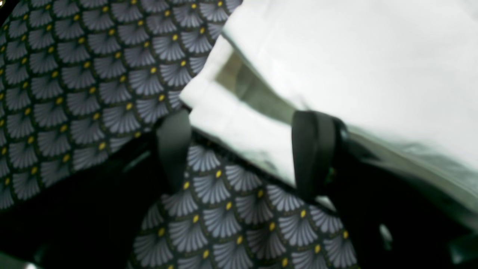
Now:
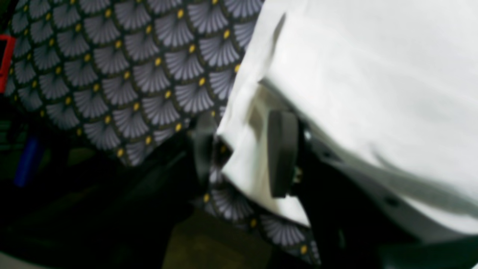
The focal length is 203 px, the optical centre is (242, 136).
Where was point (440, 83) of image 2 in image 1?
out of view
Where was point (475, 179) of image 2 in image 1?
out of view
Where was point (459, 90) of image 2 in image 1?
out of view
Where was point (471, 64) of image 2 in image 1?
out of view
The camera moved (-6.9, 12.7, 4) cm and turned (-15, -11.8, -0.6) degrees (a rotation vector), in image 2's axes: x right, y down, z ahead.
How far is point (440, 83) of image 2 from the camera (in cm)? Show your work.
Match in image 1: out of view, so can't triangulate
Depth by eye ≈ 13.0 cm
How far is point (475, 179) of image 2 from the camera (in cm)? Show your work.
Match in image 1: out of view, so can't triangulate
Depth by eye ≈ 12.6 cm
